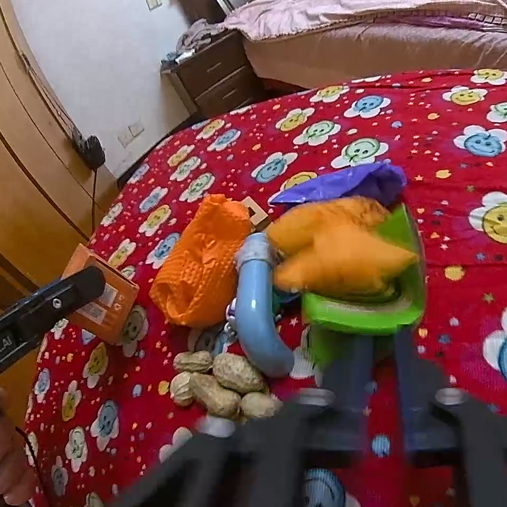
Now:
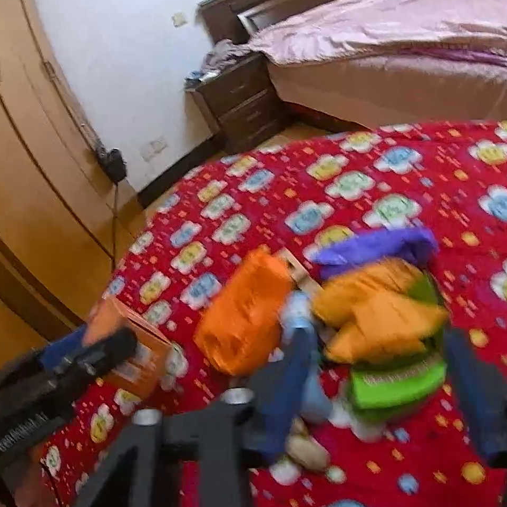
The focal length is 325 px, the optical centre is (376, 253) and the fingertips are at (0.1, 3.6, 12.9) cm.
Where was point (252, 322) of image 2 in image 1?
[206, 266]
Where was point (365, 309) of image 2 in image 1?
[324, 239]
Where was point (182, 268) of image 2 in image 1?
[148, 232]
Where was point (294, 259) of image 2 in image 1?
[256, 205]
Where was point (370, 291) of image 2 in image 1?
[329, 221]
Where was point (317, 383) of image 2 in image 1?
[273, 328]
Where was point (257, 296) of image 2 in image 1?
[212, 238]
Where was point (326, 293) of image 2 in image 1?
[282, 226]
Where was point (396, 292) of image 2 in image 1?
[359, 224]
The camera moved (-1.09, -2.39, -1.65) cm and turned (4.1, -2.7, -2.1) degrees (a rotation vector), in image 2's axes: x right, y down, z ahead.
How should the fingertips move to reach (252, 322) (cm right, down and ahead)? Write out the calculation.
Match in image 1: (206, 266)
Lens distortion: too large to triangulate
Depth ≈ 16.6 cm
Right of the camera ≈ -6.8 cm
Down from the camera ≈ 3.8 cm
Offset = (right, down, depth) - fingertips = (-6.8, 3.8, 16.6) - (0.1, 3.6, 12.9) = (-6.9, 0.2, 3.7) cm
Would closing now pinch that exact spot? no
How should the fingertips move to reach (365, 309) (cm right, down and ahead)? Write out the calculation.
Match in image 1: (324, 239)
Lens distortion: small
Corrected for the turn = (324, 239) rotated by (-4.1, 2.7, 2.1) degrees = (340, 261)
Parallax in y = 261 - 309 = -48 px
Pixels from centre = 261 - 253 = 8 px
Depth = (focal length * move down - pixels from centre * move ahead) / parallax = (325 * (-2.39) - 8 * (-1.65)) / (-48) = (-776.75 - (-13.2)) / (-48) = -763.55 / (-48) = 15.9 cm
Right of the camera = (x - centre x) * depth / focal length = (365 - 376) * 15.9 / 325 = -0.5 cm
Down from the camera = (y - centre y) * depth / focal length = (309 - 253) * 15.9 / 325 = 2.7 cm
Offset = (right, down, depth) - fingertips = (-0.5, 2.7, 15.9) - (0.1, 3.6, 12.9) = (-0.6, -0.9, 3.0) cm
Would closing now pinch that exact spot? no
